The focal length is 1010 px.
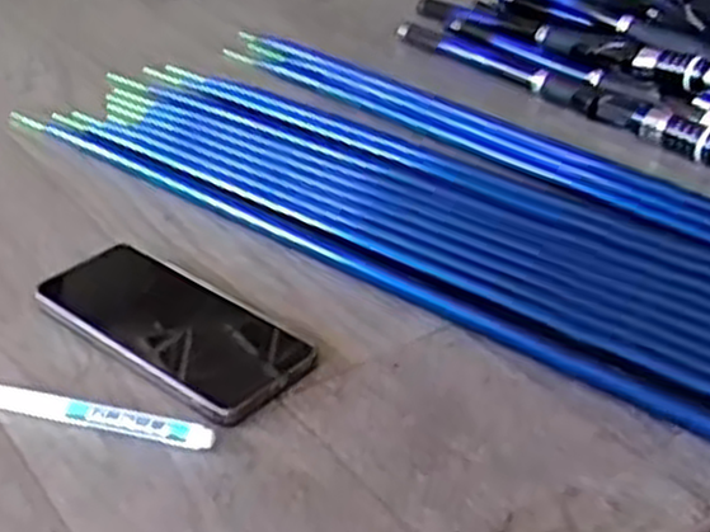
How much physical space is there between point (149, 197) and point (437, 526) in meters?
0.340

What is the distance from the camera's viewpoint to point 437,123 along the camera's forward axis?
0.791 meters

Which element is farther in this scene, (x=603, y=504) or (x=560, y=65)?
(x=560, y=65)

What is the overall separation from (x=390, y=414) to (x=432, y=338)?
0.070 m

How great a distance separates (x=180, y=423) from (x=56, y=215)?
9.72 inches

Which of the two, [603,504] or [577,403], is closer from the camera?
[603,504]

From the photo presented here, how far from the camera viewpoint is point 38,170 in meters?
0.724

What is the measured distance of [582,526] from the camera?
0.457 meters

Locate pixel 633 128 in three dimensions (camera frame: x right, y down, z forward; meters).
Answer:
(0.221, -0.110, 0.821)

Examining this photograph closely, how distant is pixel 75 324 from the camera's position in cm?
55.1

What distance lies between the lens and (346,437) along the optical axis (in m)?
0.500

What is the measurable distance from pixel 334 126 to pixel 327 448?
345mm

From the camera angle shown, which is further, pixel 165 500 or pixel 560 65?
pixel 560 65

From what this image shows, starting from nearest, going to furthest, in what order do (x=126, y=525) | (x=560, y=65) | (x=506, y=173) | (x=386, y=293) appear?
1. (x=126, y=525)
2. (x=386, y=293)
3. (x=506, y=173)
4. (x=560, y=65)

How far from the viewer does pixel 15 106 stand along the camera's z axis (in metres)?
0.814

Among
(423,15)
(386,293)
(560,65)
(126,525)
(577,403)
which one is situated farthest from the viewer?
(423,15)

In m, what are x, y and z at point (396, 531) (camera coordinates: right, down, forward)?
(0.018, 0.118, 0.449)

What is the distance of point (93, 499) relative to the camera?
0.451 meters

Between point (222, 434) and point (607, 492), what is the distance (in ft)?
0.603

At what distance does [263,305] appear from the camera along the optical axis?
0.582m

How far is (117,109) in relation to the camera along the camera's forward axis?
81.1 centimetres

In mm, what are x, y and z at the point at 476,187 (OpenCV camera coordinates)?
(88, -57, 739)

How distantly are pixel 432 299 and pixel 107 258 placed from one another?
19.9cm
